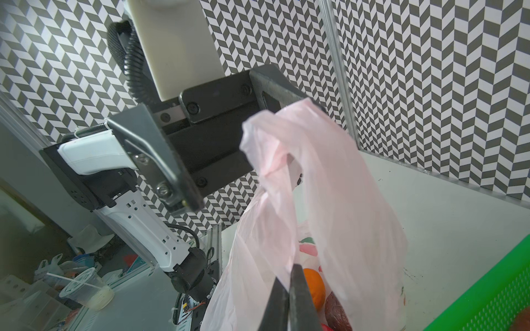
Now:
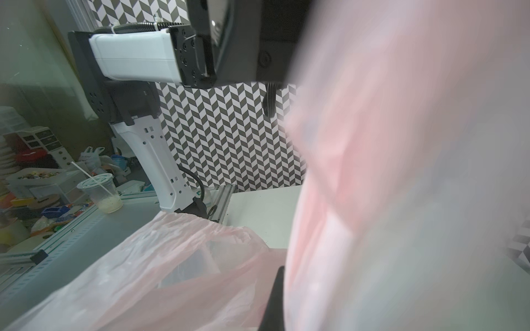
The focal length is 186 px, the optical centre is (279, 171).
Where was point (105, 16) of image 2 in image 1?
[47, 123]
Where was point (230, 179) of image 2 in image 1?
[215, 220]
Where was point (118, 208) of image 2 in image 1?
[111, 298]
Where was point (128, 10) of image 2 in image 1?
[69, 109]
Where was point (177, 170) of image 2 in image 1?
[167, 229]
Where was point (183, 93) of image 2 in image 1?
hidden
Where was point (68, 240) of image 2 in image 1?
out of view
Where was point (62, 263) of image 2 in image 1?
out of view
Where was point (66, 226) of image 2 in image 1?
out of view
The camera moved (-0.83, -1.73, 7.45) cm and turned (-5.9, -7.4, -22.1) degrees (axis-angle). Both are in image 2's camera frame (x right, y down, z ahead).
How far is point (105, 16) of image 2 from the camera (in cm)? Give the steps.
Same point in image 1: (47, 123)
Lens distortion: small, but non-square pixels can throw off triangulation
Depth by eye ~ 53.0 cm
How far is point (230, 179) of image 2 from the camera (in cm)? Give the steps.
Same point in image 1: (215, 220)
Lens distortion: small
Corrected for the turn = (215, 220) rotated by (5.9, 7.4, 22.1) degrees = (232, 177)
Disparity in x = 232 - 230 = 2 px, too small to triangulate
Depth by eye ~ 75.2 cm
